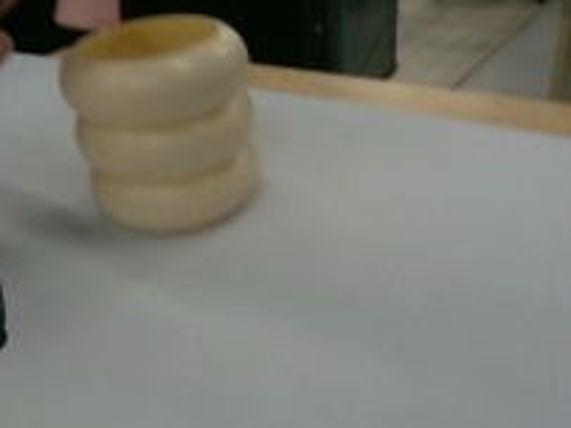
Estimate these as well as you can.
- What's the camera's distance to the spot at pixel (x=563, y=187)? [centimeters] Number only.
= 35.4
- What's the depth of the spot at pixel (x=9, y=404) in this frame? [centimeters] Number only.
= 24.9
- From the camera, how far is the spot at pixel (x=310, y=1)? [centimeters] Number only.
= 170.2
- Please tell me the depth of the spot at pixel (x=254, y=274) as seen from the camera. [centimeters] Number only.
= 31.0
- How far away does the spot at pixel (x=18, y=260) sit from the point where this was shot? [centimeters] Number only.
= 33.8
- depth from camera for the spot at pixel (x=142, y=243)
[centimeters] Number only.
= 34.3
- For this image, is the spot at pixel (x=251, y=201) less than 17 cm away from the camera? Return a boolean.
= False
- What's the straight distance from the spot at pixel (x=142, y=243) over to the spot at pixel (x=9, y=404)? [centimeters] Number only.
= 11.8
